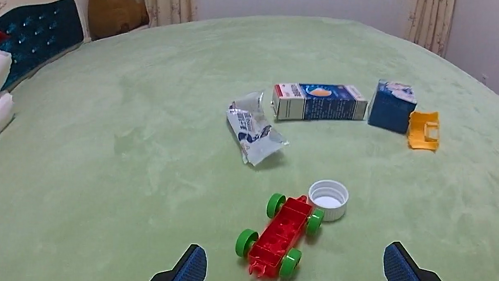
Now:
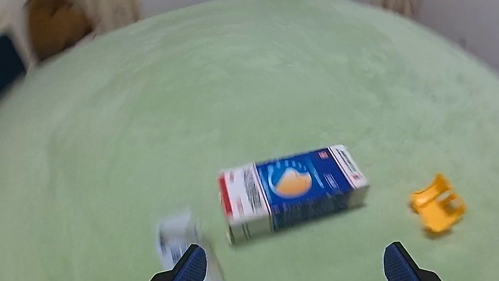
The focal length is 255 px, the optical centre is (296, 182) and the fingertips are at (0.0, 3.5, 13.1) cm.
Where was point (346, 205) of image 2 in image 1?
[351, 114]
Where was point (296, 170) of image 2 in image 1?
[323, 88]
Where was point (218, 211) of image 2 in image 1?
[272, 97]
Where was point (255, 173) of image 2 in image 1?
[298, 86]
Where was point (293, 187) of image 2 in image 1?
[320, 93]
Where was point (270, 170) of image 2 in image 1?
[307, 86]
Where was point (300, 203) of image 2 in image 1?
[323, 98]
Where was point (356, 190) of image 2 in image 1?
[358, 102]
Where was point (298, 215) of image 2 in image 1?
[321, 109]
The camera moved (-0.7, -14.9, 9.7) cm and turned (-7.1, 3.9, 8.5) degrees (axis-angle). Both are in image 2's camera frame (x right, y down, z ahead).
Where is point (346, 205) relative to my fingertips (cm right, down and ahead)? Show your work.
Same point in image 1: (351, 114)
Lens distortion: small
Corrected for the turn = (351, 114) rotated by (7.1, -3.9, -8.5) degrees = (322, 73)
Parallax in y = 73 − 205 = -132 px
Pixels from centre = 73 − 182 = -109 px
Depth = (focal length × move down − pixels from centre × move ahead) ÷ parallax = (255 × (-14.9) − (-109) × 9.7) ÷ (-132) = (-3799.5 − (-1057.3)) ÷ (-132) = -2742.2 ÷ (-132) = 20.8 cm
Right of the camera = (x − centre x) × depth ÷ focal length = (346 − 296) × 20.8 ÷ 255 = 4.1 cm
Down from the camera = (y − centre y) × depth ÷ focal length = (205 − 182) × 20.8 ÷ 255 = 1.9 cm
Offset = (right, down, depth) − fingertips = (4.1, 1.9, 20.8) − (0.0, 3.5, 13.1) = (4.1, -1.6, 7.7) cm
Between the fingers? no
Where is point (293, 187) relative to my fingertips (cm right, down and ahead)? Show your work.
Same point in image 1: (320, 93)
Lens distortion: small
Corrected for the turn = (320, 93) rotated by (7.1, -3.9, -8.5) degrees = (287, 55)
Parallax in y = 55 − 187 = -132 px
Pixels from centre = 55 − 182 = -127 px
Depth = (focal length × move down − pixels from centre × move ahead) ÷ parallax = (255 × (-14.9) − (-127) × 9.7) ÷ (-132) = (-3799.5 − (-1231.9)) ÷ (-132) = -2567.6 ÷ (-132) = 19.5 cm
Right of the camera = (x − centre x) × depth ÷ focal length = (293 − 296) × 19.5 ÷ 255 = -0.2 cm
Down from the camera = (y − centre y) × depth ÷ focal length = (187 − 182) × 19.5 ÷ 255 = 0.4 cm
Offset = (right, down, depth) − fingertips = (-0.2, 0.4, 19.5) − (0.0, 3.5, 13.1) = (-0.2, -3.1, 6.4) cm
Between the fingers? no
